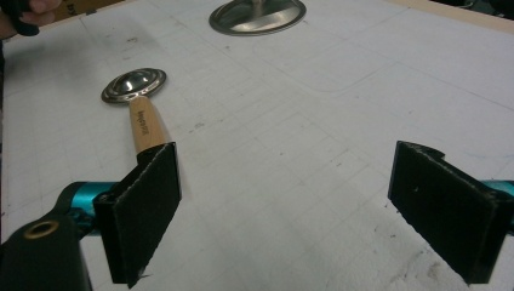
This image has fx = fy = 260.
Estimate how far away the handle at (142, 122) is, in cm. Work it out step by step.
Physical size ≈ 2.2 cm
Edges: (131, 127), (156, 118)
Apparent size = √((156 - 131)² + (127 - 118)²) = 27 px
Distance = focal length × physical size / apparent size = 260 × 2.2 / 27 = 21.2 cm
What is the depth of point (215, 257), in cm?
16.1
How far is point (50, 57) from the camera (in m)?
0.379
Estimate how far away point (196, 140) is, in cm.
23.1
